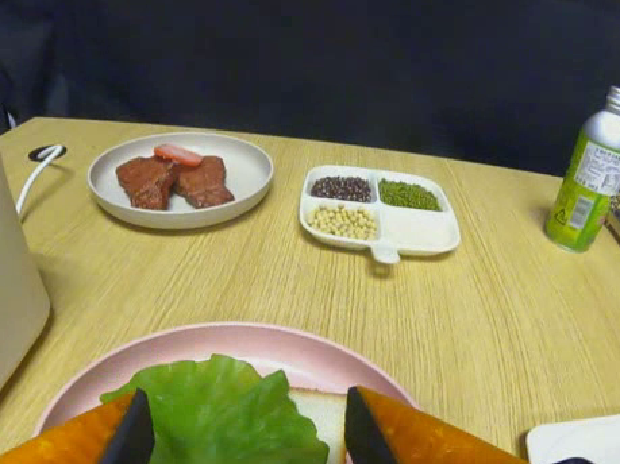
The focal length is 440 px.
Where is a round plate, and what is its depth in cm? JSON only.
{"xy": [246, 161], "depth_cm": 54.1}
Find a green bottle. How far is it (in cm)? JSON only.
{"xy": [600, 161], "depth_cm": 34.3}
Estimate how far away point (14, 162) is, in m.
0.563
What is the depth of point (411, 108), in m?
0.669
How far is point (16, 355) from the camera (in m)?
0.247
